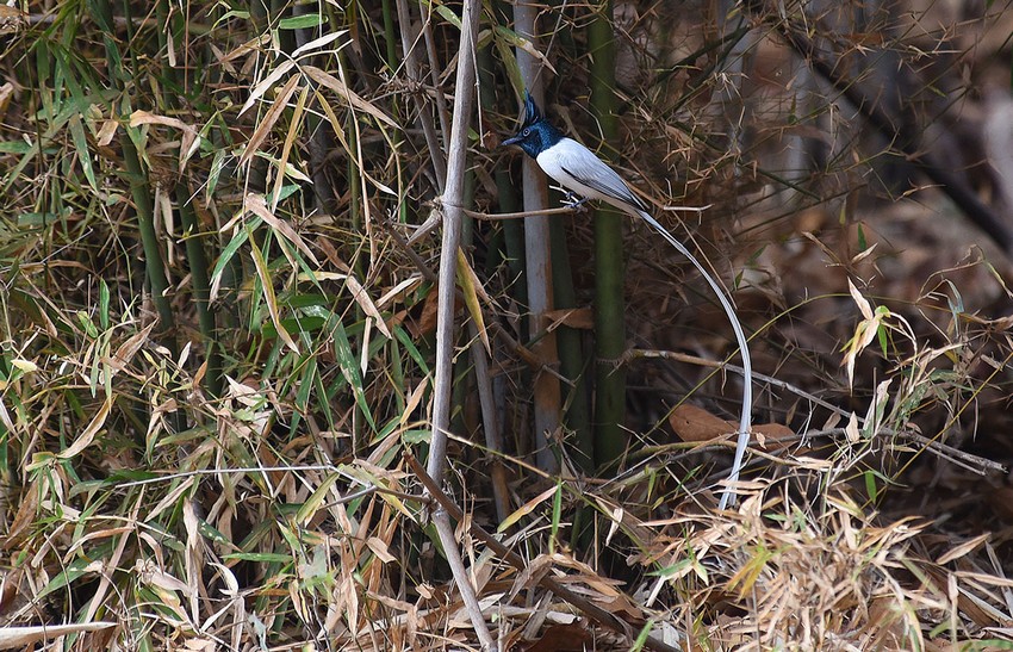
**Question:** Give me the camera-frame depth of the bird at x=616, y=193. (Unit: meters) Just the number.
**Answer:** 1.21

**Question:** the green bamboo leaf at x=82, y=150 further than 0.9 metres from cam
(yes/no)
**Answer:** Yes

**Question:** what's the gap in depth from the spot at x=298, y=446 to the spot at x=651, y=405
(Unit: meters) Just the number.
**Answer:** 0.25

